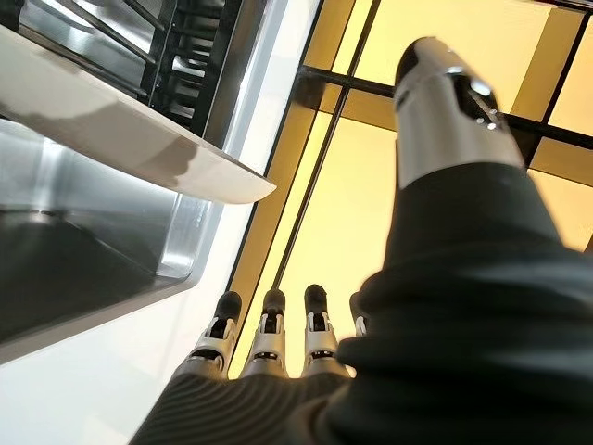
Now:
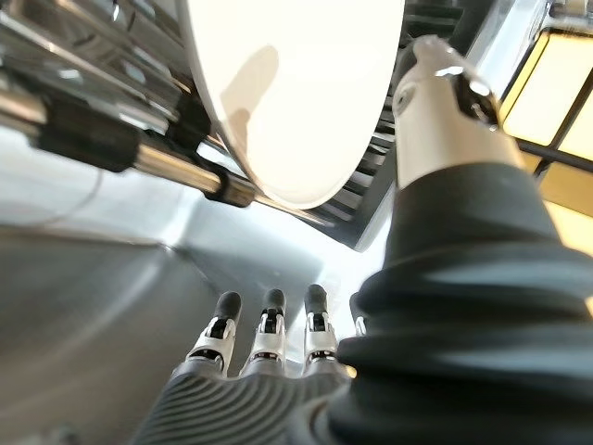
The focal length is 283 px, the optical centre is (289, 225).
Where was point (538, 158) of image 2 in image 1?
[340, 88]
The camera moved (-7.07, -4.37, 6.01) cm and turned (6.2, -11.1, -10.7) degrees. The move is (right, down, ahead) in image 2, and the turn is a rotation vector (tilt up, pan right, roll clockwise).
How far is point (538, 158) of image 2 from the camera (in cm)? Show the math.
Same point in image 1: (340, 88)
Lens distortion: small
Without the rotation = (340, 88) rotated by (-6.2, 11.1, 10.7) degrees = (418, 134)
Shift in x = 418 − 538 = -120 px
Pixels from centre = 418 − 289 = 129 px
Depth = (focal length × move right − pixels from centre × move ahead) ÷ shift = (283 × (-7.07) − 129 × 6.01) ÷ (-120) = (-2000.81 − 775.29) ÷ (-120) = -2776.1 ÷ (-120) = 23.1 cm
